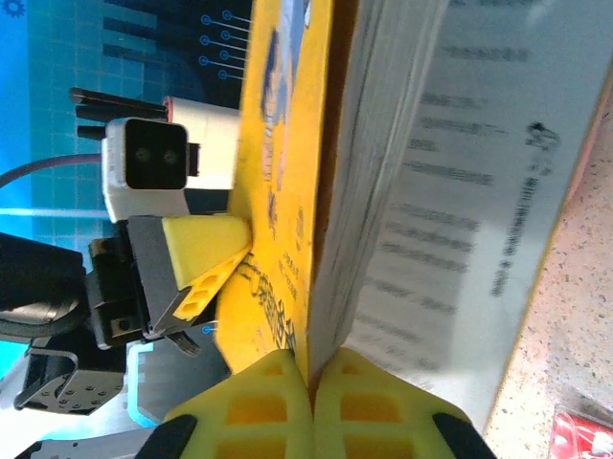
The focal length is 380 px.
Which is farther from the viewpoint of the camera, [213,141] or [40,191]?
[40,191]

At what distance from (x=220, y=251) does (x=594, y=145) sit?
0.738 feet

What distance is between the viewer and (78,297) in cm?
24.8

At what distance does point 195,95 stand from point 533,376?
27.65 inches

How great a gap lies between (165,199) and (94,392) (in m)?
0.17

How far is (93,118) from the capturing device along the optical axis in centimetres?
50.3

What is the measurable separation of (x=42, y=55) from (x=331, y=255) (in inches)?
29.93

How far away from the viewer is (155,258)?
174 mm

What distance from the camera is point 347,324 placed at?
86mm

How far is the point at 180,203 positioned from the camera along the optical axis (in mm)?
236

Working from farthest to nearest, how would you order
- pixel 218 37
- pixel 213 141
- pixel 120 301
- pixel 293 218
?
1. pixel 218 37
2. pixel 213 141
3. pixel 120 301
4. pixel 293 218

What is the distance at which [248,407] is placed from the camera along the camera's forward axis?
7.1cm

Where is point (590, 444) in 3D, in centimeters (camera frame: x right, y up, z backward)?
(16.3, -12.2, -21.5)

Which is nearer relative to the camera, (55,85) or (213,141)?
(213,141)

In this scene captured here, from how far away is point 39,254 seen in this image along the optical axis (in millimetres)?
240

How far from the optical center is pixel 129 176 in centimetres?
21.7

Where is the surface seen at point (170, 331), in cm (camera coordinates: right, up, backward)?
(-7.1, -5.1, -19.4)
